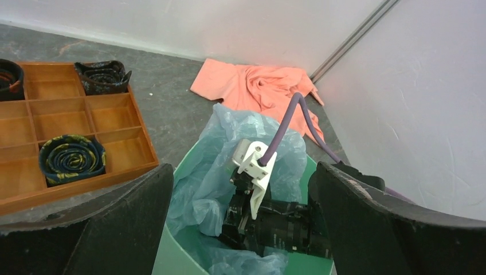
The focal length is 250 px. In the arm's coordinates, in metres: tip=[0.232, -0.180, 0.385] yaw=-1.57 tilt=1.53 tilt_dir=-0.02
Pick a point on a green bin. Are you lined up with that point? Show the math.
Green bin: pixel (174, 262)
Spot straight below the gripper: (139, 268)
Offset right in the image ~ 0.001 m
Offset up in the image ~ -0.028 m (as if seen from straight overhead; perspective puts the point's pixel above the landing spot)
Image right, in the arm's axes = (cos(yaw), sin(yaw)) = (cos(-1.57), sin(-1.57)) = (0.001, -1.000)
Image up, in the arm's axes = (-sin(yaw), cos(yaw)) = (1.000, 0.001)
Move = offset right * image right + offset up * image up = 0.001 * (0.001, -1.000) + (-0.028) * (1.000, 0.001) = (-0.028, -0.001) m
Goal = tip + move = (0.232, -0.180) + (-0.028, -0.001) = (0.204, -0.181) m
Length of the move = sqrt((-0.028)**2 + (-0.001)**2) = 0.028 m
Lined up (within 0.02 m)? 0.028 >= 0.02, so no
